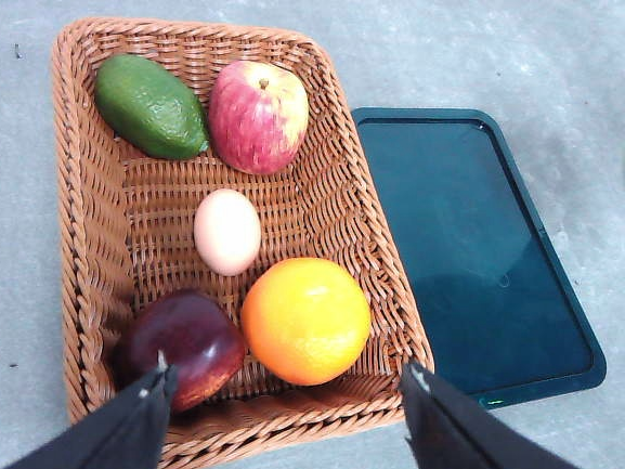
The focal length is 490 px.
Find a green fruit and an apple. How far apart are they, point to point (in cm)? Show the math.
Green fruit: at (146, 105), depth ≈ 32.1 cm
Apple: at (258, 103), depth ≈ 32.0 cm
Offset in the image plane ≈ 7.3 cm
Depth offset = 32.1 − 32.0 = 0.1 cm
Distance = √(offset in the image plane² + depth offset²) = √(7.3² + 0.1²) = 7.3 cm
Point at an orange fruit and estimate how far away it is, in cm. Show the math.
Location: (306, 311)
Opposite edges: (262, 275), (351, 364)
Apparent size = √((351 − 262)² + (364 − 275)²) = 126 px
True size ≈ 7.2 cm
Distance from the camera = focal length × true size ÷ apparent size = 490 × 7.2 ÷ 126 = 28.0 cm
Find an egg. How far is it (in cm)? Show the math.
Location: (226, 219)
Opposite edges: (227, 189), (227, 275)
Apparent size = 275 − 189 = 86 px
True size ≈ 5.7 cm
Distance from the camera = focal length × true size ÷ apparent size = 490 × 5.7 ÷ 86 = 32.5 cm
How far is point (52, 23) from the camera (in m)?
0.41
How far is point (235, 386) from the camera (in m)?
0.31
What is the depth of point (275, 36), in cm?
37.6
